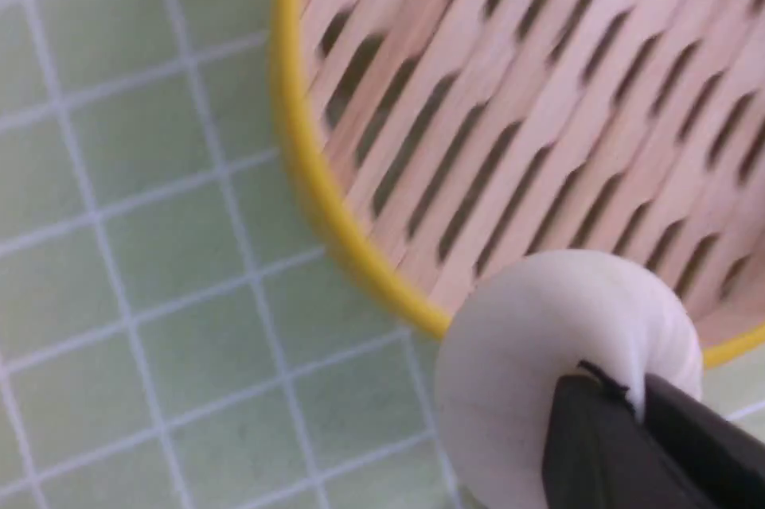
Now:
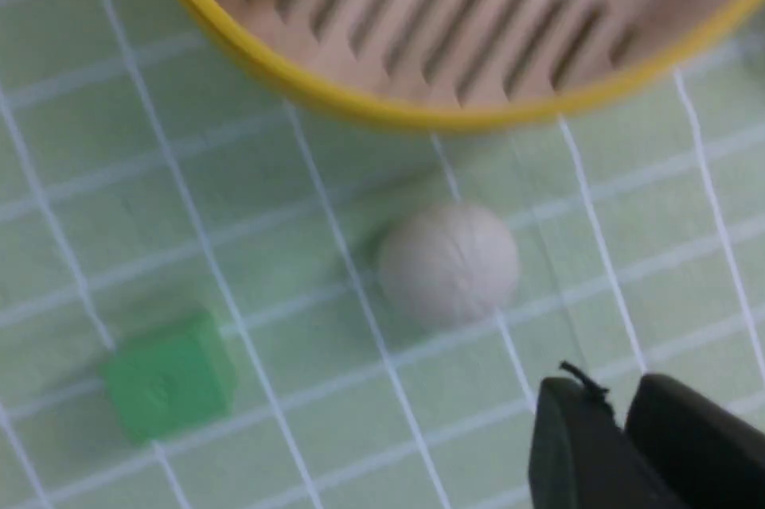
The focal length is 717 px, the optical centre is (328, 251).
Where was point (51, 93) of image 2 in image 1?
[190, 316]
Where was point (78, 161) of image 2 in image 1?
[209, 383]
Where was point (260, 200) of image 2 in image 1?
[384, 426]
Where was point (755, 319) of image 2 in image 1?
out of view
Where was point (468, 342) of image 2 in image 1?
out of view
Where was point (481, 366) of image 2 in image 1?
out of view
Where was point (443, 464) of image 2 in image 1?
out of view
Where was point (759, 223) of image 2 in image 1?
out of view
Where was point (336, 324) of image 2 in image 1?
out of view
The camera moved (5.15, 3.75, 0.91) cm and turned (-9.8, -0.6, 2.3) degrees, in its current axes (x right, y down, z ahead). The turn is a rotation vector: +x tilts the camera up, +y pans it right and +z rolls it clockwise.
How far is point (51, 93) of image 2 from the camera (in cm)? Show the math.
Same point in image 1: (190, 316)
Lens distortion: small
Corrected for the turn = (190, 316) rotated by (9.8, 0.6, -2.3) degrees = (198, 198)
Shift in x = 198 - 51 = 147 px
Pixels from centre = 198 - 328 = -130 px
Depth = (focal length · move right - pixels from centre · move ahead) / shift = (717 · 5.15 - (-130) · 0.91) / 147 = (3692.55 - (-118.3)) / 147 = 3810.85 / 147 = 25.9 cm
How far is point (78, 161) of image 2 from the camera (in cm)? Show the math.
Same point in image 1: (209, 383)
Lens distortion: small
Corrected for the turn = (209, 383) rotated by (9.8, 0.6, -2.3) degrees = (222, 263)
Shift in x = 222 - 78 = 144 px
Pixels from centre = 222 - 328 = -106 px
Depth = (focal length · move right - pixels from centre · move ahead) / shift = (717 · 5.15 - (-106) · 0.91) / 144 = (3692.55 - (-96.46)) / 144 = 3789.01 / 144 = 26.3 cm
